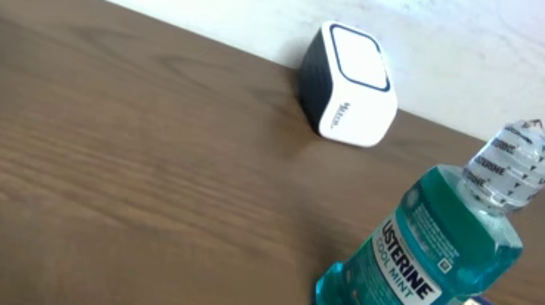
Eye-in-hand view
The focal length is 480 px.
[request] If I'm looking through this camera, how far away is pixel [403, 120], in centimetres?
[reply] 68.8 cm.
[request] Can you tell if pixel [403, 186] is closer to the camera than pixel [180, 205]?
[reply] No.
[request] What's the range from the camera to pixel [359, 187], in centimetres?
[reply] 49.0 cm.
[request] Pixel [316, 139] or pixel [68, 261], farther from camera?
[reply] Pixel [316, 139].
